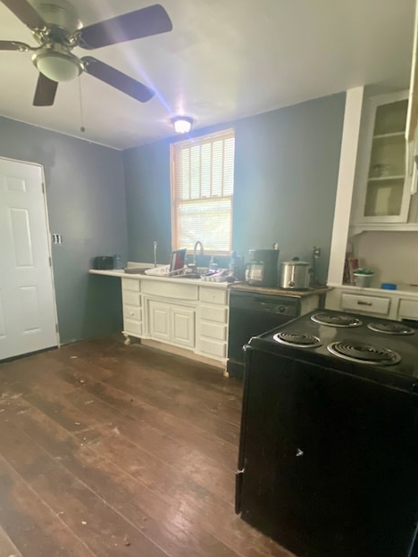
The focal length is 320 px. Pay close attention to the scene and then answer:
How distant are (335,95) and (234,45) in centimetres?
113

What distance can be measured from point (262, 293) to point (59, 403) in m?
1.96

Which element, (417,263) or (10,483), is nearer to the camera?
(10,483)

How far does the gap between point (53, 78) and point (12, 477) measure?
2.37 meters

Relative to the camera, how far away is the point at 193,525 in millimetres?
1374

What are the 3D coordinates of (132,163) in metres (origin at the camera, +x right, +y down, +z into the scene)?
(-1.06, -1.52, 4.49)

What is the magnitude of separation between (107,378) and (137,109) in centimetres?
259

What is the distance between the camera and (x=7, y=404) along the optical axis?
240 cm

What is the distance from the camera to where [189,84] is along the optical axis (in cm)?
274

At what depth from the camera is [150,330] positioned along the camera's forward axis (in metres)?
3.72

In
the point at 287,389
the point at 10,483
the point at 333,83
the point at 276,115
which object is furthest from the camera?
the point at 276,115

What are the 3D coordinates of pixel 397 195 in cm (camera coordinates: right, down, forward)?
(155, -65, 279)

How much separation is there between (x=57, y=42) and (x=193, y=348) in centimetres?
260

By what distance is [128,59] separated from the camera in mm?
2364

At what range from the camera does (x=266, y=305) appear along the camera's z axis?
2.77 metres

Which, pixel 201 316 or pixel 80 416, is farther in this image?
pixel 201 316

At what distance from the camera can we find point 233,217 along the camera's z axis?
3.62m

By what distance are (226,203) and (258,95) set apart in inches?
42.6

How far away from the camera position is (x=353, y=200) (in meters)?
2.90

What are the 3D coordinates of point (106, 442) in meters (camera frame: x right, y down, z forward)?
(-0.69, 1.11, 1.97)

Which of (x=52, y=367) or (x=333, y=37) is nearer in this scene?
(x=333, y=37)

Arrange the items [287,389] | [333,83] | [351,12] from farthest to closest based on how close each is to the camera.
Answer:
1. [333,83]
2. [351,12]
3. [287,389]

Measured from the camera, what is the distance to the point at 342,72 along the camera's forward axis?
8.46 feet
